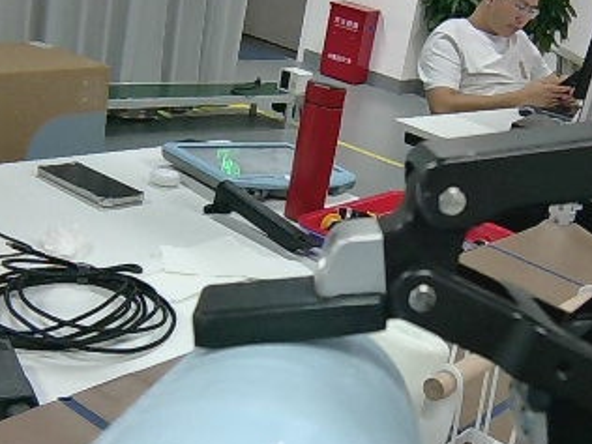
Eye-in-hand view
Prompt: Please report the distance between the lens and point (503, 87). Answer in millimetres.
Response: 2828

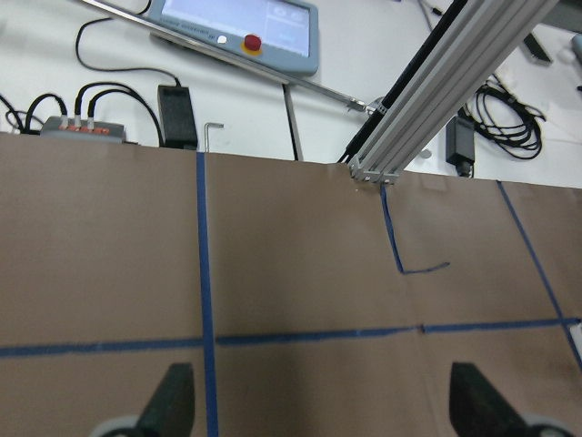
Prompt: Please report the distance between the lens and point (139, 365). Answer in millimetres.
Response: 384

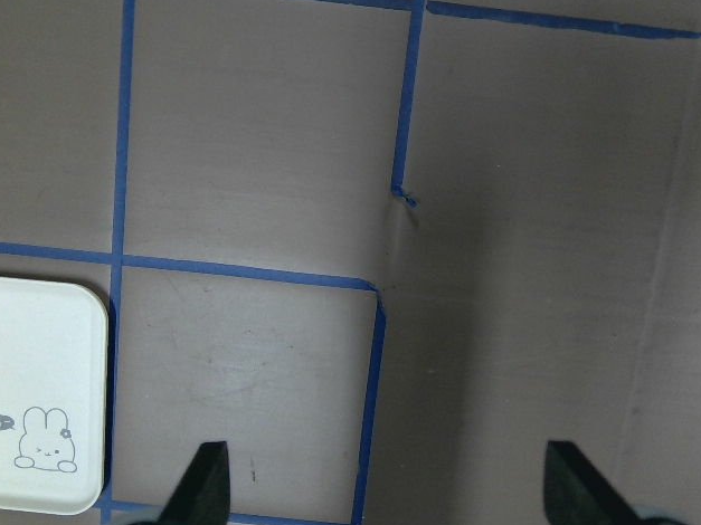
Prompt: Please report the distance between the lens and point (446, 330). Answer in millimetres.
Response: 470

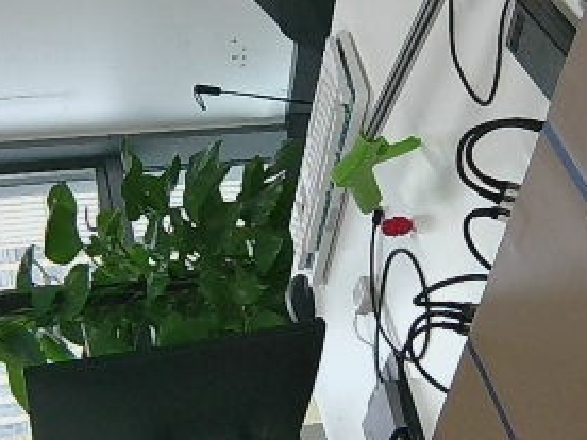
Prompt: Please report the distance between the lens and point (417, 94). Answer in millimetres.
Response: 1118

